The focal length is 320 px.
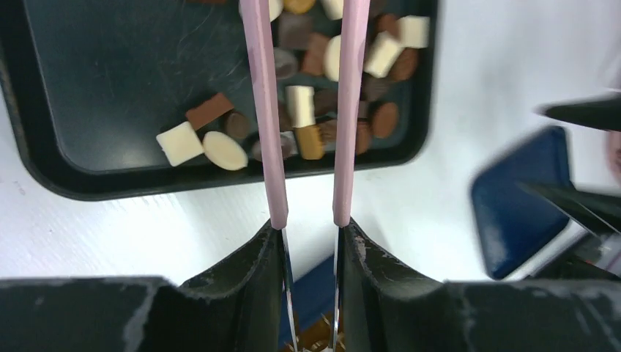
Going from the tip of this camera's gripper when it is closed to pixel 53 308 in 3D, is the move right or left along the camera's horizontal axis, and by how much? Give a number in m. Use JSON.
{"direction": "left", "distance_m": 0.024}

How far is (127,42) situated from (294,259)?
24.2 cm

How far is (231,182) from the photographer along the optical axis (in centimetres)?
26.4

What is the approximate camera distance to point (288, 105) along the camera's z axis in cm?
28.1

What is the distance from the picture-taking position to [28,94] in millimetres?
211

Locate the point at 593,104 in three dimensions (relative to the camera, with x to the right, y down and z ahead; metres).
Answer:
(0.231, -0.060, 0.260)

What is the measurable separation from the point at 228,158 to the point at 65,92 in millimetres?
122

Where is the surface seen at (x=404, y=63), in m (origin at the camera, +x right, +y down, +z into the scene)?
(0.087, -0.111, 0.308)

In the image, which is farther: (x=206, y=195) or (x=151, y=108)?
(x=206, y=195)

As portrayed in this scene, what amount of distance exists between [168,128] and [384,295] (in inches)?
9.89

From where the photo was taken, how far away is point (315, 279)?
328 mm

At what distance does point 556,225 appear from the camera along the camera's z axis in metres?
0.51

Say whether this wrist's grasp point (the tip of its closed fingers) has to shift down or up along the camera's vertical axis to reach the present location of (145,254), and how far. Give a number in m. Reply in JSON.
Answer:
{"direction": "down", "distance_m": 0.048}

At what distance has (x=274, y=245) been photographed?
103 mm

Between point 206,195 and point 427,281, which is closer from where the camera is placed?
point 427,281

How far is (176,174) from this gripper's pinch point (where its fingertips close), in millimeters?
158

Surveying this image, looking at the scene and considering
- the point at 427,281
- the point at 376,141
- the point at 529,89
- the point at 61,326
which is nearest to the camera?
the point at 61,326

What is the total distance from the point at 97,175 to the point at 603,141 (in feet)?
2.24

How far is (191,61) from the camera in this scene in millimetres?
250

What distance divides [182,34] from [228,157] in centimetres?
10.0

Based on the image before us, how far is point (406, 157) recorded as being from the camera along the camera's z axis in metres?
0.33

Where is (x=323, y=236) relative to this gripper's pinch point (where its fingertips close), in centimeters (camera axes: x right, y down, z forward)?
(1.0, 4.5, 19.0)

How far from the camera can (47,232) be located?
0.788ft

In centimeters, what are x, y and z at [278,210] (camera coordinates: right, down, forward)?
(-1.3, 1.2, 11.6)

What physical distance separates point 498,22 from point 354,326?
406mm

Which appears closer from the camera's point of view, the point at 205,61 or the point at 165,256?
the point at 205,61

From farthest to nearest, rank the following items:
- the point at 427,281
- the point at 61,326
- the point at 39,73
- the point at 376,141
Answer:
the point at 376,141 → the point at 39,73 → the point at 427,281 → the point at 61,326
